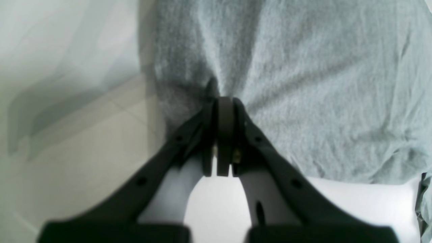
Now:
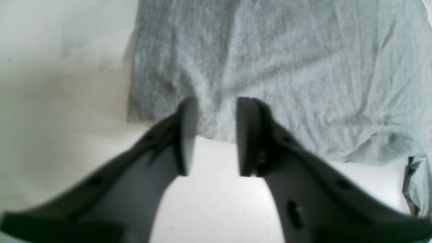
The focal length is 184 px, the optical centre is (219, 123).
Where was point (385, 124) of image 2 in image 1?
[406, 139]
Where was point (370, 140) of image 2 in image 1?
[393, 157]
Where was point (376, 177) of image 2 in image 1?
[396, 197]
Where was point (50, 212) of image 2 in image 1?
on the gripper
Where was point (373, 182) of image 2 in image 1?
[393, 203]
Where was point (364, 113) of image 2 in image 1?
[388, 128]
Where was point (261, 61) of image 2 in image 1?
[285, 69]
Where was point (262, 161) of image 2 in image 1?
on the gripper
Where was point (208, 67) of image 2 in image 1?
[227, 77]
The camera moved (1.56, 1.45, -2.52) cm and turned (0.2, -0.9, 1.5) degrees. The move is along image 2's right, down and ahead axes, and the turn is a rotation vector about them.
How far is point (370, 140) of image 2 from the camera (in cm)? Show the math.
Match in image 1: (393, 157)
Lens distortion: small
Corrected for the turn = (393, 157) rotated by (-0.2, 0.9, -1.5) degrees = (400, 154)
Shift in x = 400 − 370 = 30 px
Pixels from centre = 400 − 219 = 181 px
Depth = (focal length × move right − pixels from centre × move ahead) / shift = (184 × 1.56 − 181 × (-2.52)) / 30 = (287.04 − (-456.12)) / 30 = 743.16 / 30 = 24.8 cm
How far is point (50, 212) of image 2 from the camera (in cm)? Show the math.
Match in image 1: it moves with the camera, so can't triangulate
Depth ≈ 4.7 cm
